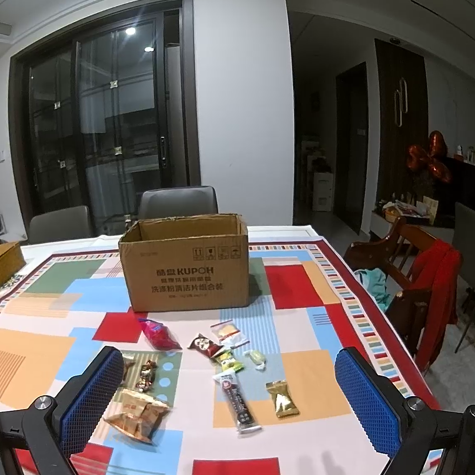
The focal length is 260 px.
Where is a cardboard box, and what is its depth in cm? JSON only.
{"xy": [180, 263], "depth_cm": 44.7}
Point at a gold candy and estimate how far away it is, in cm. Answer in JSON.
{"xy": [278, 389], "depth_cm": 32.5}
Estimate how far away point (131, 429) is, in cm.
24.9
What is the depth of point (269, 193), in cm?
160.1
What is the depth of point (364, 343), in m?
0.391
